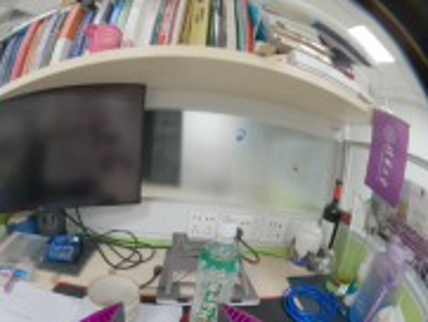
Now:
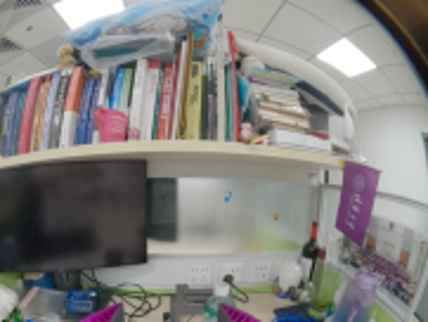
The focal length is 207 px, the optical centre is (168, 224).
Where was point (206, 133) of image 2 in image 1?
[214, 49]
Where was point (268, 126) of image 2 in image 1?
[286, 49]
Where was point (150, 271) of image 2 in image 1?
[144, 215]
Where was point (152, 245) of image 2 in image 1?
[149, 187]
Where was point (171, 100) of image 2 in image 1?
[172, 17]
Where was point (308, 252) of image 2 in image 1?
[330, 214]
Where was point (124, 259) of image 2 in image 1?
[114, 198]
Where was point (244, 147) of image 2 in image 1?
[259, 60]
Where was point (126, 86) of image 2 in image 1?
[124, 11]
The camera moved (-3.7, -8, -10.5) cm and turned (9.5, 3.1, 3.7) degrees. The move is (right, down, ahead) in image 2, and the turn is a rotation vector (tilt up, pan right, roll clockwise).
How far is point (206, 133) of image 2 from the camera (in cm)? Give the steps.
Match in image 1: (214, 49)
Lens distortion: too large to triangulate
Depth by eye ≈ 44.1 cm
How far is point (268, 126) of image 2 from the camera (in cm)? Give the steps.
Match in image 1: (286, 49)
Lens distortion: too large to triangulate
Depth by eye ≈ 40.1 cm
